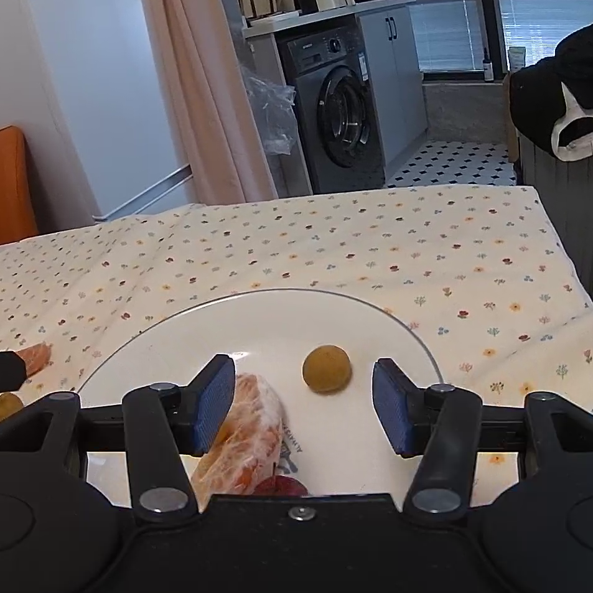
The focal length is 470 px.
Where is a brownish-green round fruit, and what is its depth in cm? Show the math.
Location: (327, 371)
Endpoints: (303, 377), (349, 361)
Apparent span = sqrt((349 - 303)**2 + (377 - 361)**2) = 49 px
Physical span ~ 2.7 cm
Distance from the camera = focal length * physical span / apparent span = 470 * 2.7 / 49 = 25.9 cm
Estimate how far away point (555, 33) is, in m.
2.071
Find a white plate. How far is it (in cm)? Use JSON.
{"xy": [338, 447], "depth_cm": 22.1}
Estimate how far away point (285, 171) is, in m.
1.656
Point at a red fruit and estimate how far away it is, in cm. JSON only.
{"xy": [275, 480], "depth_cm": 20.1}
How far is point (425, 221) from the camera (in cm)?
41.3
